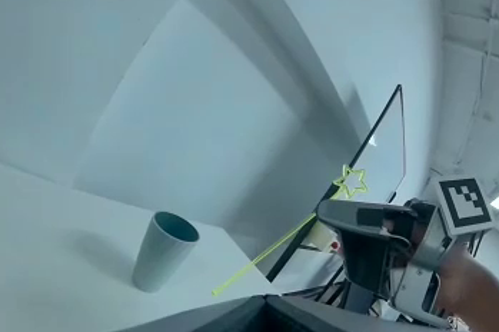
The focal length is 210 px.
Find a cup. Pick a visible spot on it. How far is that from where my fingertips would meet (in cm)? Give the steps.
Where the fingertips would meet: pixel (275, 292), depth ≈ 11.0 cm
Cup: pixel (163, 249), depth ≈ 28.9 cm
Forward = object depth - fingertip depth = 28.9 - 11.0 = 17.9 cm
Right of the fingertips ≈ -14.7 cm
Down from the fingertips ≈ 2.8 cm
Total distance = sqrt(forward^2 + right^2 + down^2) = sqrt(17.9^2 + (-14.7)^2 + 2.8^2) = 23.3 cm
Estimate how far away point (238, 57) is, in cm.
67.6
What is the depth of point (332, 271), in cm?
275.5
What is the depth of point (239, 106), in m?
0.781
